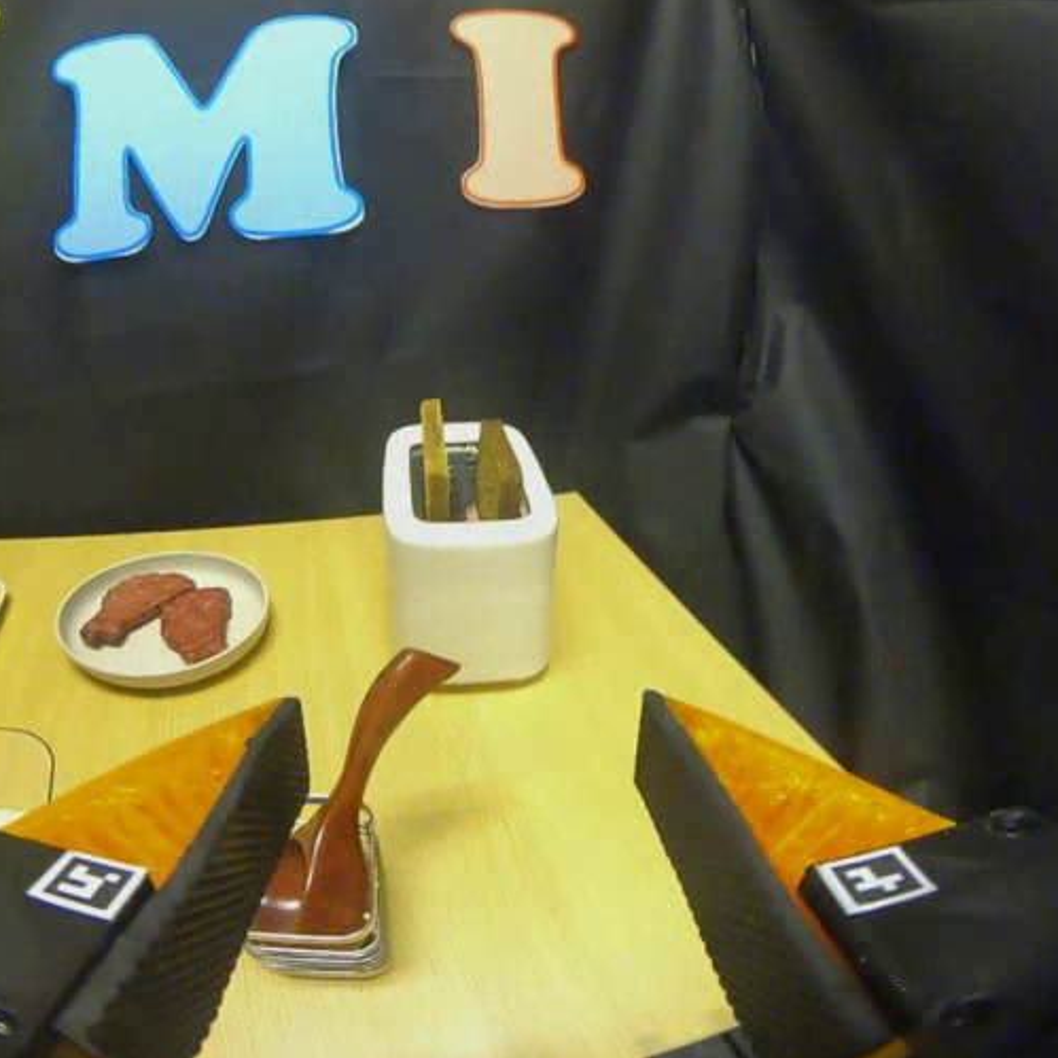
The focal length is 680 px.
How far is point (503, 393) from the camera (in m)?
0.85
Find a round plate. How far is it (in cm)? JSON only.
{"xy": [138, 666], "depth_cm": 49.1}
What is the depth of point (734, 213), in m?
0.84
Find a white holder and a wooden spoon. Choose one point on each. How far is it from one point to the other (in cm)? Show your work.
White holder: pixel (469, 567), depth ≈ 44.8 cm
Wooden spoon: pixel (319, 889), depth ≈ 23.1 cm
Difference in the image plane ≈ 14.4 cm
Depth difference = 44.8 − 23.1 = 21.7 cm
Total distance = √(difference in the image plane² + depth difference²) = √(14.4² + 21.7²) = 26.0 cm
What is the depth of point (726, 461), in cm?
90.8
